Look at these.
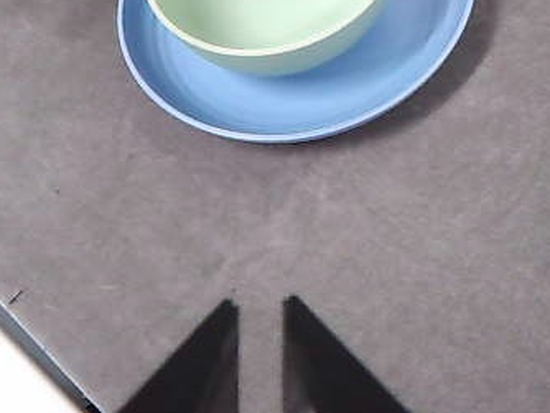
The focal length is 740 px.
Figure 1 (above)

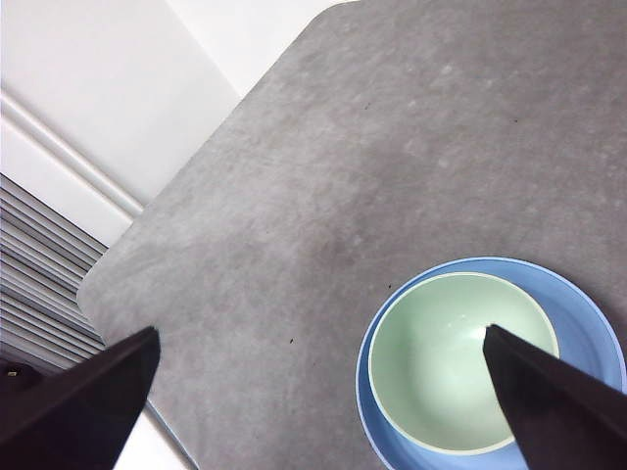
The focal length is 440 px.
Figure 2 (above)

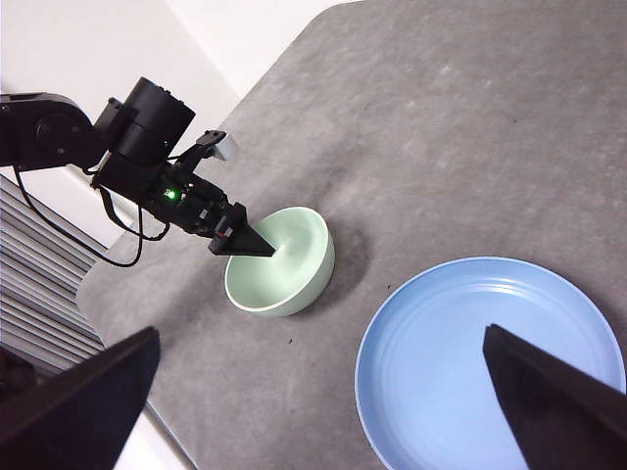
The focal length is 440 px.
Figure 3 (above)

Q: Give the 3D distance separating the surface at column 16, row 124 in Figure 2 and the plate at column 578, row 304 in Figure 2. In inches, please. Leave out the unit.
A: 50.3
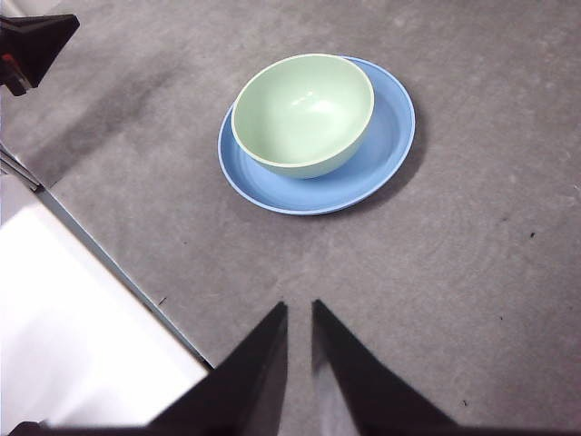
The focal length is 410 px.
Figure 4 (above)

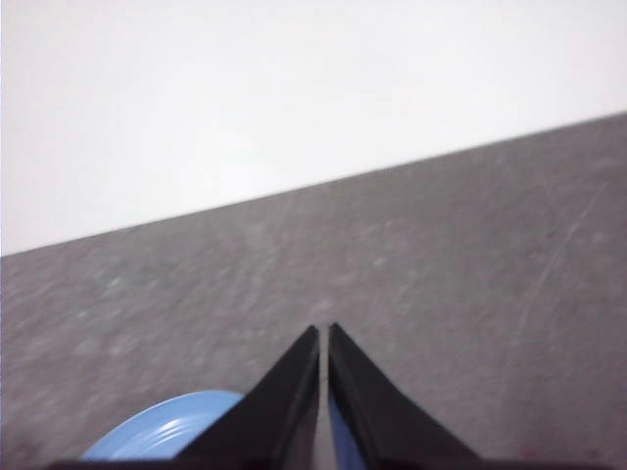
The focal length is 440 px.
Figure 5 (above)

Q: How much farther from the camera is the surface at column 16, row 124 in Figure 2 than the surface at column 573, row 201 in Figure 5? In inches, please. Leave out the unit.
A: 23.7
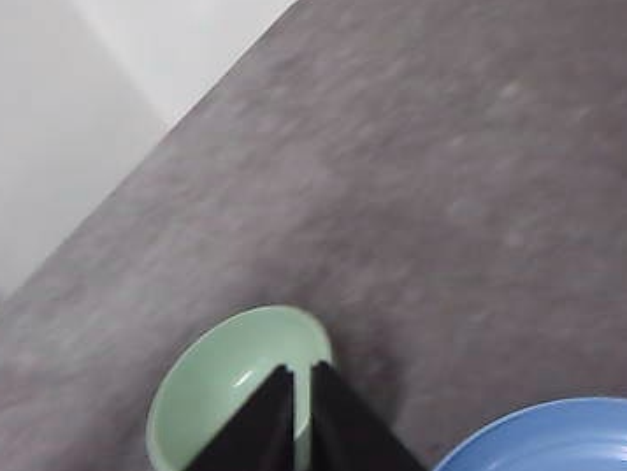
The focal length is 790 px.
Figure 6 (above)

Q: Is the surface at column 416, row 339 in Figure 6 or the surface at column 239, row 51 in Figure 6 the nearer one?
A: surface at column 416, row 339 in Figure 6
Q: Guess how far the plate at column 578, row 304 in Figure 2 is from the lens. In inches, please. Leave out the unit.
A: 13.3
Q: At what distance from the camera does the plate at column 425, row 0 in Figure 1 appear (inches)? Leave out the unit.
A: 15.6
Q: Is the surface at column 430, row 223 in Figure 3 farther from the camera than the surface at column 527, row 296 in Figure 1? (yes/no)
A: yes
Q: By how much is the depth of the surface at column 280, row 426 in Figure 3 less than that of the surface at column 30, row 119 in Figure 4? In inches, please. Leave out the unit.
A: 4.9
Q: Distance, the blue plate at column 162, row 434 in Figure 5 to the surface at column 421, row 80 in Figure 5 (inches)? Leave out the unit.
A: 22.3
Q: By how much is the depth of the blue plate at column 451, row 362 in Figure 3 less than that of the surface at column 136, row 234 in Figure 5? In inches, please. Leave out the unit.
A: 17.3
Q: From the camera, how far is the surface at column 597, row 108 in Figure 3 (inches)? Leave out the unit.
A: 17.8
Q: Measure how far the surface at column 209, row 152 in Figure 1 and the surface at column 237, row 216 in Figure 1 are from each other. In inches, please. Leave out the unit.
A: 1.7
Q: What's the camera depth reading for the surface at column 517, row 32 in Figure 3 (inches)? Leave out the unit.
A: 23.1
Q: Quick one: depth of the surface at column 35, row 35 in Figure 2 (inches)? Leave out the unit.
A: 41.5
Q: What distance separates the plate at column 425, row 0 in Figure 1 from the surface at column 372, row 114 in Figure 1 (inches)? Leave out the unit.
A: 3.2
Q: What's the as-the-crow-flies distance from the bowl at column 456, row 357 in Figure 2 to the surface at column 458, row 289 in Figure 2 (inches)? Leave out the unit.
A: 2.4
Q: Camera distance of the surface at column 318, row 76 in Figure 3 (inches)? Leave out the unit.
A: 31.3
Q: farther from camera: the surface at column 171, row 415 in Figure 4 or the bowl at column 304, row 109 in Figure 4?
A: bowl at column 304, row 109 in Figure 4
